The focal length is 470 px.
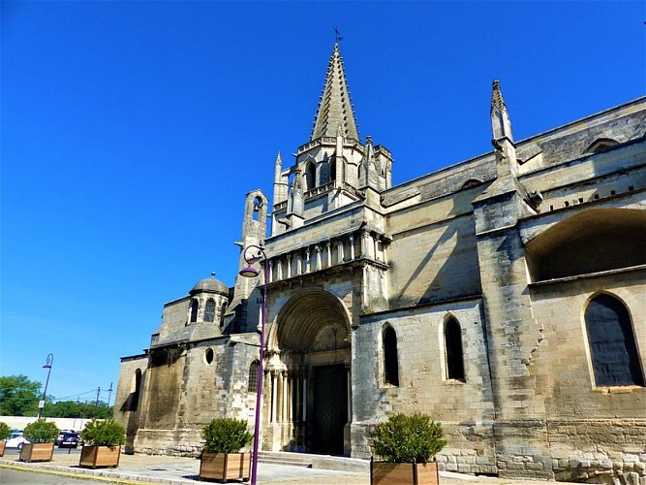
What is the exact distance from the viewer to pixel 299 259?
22.0m

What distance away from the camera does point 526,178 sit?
60.5 feet

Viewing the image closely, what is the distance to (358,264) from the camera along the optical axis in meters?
19.3

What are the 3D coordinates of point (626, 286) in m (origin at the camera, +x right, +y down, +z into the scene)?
(8.08, 1.18, 12.63)

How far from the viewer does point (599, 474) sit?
38.9 feet

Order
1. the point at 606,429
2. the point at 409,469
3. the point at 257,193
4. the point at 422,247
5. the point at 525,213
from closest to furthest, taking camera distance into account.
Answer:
the point at 409,469, the point at 606,429, the point at 525,213, the point at 422,247, the point at 257,193

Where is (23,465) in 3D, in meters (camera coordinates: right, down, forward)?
(-10.76, 7.99, 17.03)

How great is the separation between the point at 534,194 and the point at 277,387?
13491mm

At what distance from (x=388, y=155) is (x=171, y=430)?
26.7 metres

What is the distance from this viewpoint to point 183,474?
14.5m

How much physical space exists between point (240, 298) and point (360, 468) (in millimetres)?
14582

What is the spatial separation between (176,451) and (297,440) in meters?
6.10

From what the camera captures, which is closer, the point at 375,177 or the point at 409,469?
the point at 409,469

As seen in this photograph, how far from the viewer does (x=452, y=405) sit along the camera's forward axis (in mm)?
14836

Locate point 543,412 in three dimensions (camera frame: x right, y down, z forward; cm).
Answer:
(607, 467, 1302)

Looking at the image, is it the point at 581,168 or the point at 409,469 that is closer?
the point at 409,469

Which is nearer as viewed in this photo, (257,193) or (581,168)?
(581,168)

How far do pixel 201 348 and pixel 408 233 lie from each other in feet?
38.4

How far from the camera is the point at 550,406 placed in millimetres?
12992

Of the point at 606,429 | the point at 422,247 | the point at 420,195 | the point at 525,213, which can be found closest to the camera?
the point at 606,429

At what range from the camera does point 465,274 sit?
18.0 meters

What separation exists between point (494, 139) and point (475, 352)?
8166 millimetres

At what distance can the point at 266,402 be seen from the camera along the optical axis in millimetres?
21734
